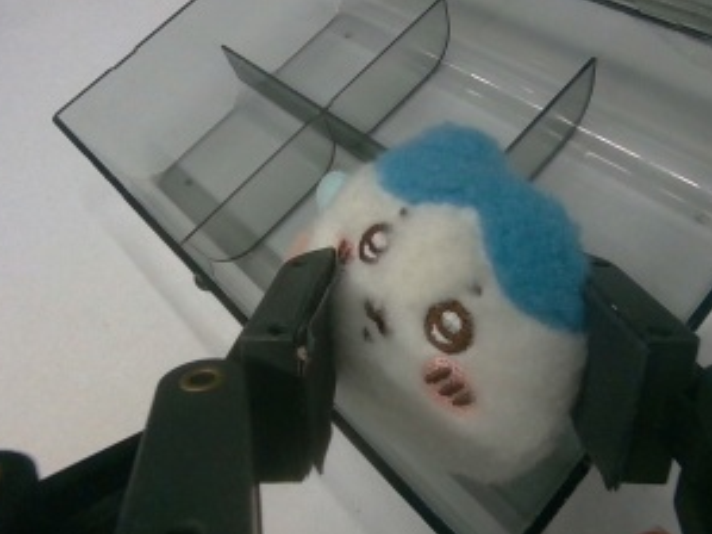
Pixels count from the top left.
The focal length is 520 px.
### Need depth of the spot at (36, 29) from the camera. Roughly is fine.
It's roughly 0.29 m from the lens.

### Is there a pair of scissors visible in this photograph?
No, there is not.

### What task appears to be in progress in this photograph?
Picking up or placing an item with a gripper.

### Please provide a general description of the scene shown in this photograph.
A white and blue plush toy with an embroidered face is positioned between the two dark jaws of a gripper. Behind and beneath it is a transparent, grey-tinted container with internal dividers, resting on a pale surface.

